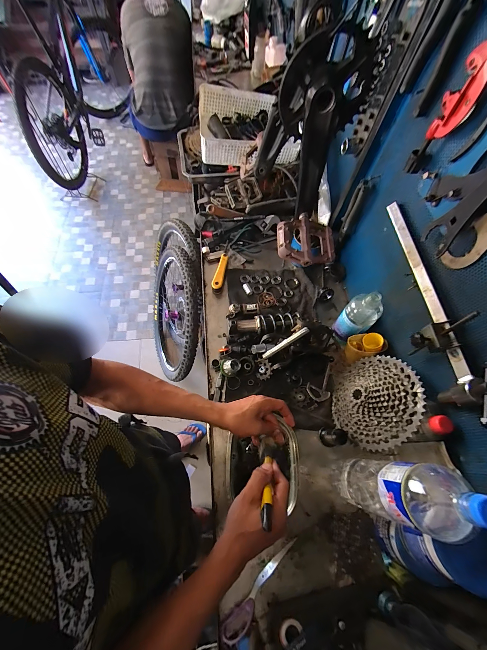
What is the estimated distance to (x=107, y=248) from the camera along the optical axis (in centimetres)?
190.1

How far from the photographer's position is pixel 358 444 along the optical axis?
498 millimetres

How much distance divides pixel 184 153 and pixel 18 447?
100.6 centimetres

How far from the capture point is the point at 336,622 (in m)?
0.370

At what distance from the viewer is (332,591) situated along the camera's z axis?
415 millimetres

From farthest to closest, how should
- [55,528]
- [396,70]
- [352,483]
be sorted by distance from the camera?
[396,70]
[352,483]
[55,528]

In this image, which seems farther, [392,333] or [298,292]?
[298,292]

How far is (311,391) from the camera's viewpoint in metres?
0.605

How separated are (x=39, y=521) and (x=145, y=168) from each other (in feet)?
9.437

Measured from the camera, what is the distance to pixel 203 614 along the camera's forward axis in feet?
0.850

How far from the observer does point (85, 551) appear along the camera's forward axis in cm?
19.3

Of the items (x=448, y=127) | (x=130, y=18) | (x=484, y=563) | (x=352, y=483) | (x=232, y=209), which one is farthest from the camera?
(x=130, y=18)

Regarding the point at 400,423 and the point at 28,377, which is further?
the point at 400,423

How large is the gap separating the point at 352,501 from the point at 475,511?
0.899 ft

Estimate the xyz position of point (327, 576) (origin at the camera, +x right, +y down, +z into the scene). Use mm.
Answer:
(161, 487, 435)

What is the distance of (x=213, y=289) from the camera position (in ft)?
2.405

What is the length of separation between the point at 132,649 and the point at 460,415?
0.574 m

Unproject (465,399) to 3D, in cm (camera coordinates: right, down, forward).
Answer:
(33.5, 11.8, 38.5)

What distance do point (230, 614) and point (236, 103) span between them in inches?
53.71

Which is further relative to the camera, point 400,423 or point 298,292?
point 298,292

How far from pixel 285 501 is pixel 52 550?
290 mm

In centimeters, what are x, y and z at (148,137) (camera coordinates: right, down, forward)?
(-70.8, -133.6, 189.1)

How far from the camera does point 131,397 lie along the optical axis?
0.398 m
